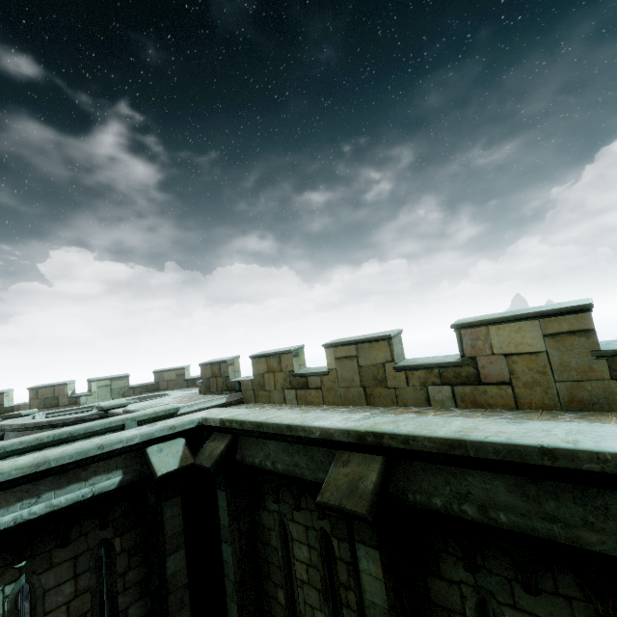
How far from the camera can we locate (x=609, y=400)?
5.10 metres

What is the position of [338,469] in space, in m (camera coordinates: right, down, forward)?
(0.38, 2.03, 3.90)

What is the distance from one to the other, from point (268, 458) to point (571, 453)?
4.21 metres

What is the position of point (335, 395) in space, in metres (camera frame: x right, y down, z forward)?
(0.78, 2.55, 9.02)

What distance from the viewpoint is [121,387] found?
19.9 metres

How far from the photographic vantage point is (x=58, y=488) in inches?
192

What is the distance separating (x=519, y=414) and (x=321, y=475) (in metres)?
3.91

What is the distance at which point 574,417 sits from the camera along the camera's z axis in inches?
198

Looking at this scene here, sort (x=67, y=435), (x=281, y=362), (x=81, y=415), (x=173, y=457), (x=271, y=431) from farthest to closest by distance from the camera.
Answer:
1. (x=81, y=415)
2. (x=281, y=362)
3. (x=67, y=435)
4. (x=173, y=457)
5. (x=271, y=431)

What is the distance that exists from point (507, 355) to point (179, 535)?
7168 mm

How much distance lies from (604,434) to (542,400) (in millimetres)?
3557

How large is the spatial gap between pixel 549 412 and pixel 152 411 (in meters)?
9.57

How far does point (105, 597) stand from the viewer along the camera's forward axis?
17.7ft

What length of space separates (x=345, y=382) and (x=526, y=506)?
6039mm

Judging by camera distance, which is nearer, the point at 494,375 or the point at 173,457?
the point at 173,457

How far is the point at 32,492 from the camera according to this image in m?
4.67

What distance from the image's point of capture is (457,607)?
11.2ft

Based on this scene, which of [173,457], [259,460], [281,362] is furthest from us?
[281,362]

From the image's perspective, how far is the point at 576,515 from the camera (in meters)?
2.58

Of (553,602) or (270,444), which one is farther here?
(270,444)

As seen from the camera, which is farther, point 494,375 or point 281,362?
point 281,362

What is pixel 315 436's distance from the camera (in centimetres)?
435

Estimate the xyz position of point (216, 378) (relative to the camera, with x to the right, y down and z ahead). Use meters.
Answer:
(-4.03, 3.06, 13.51)
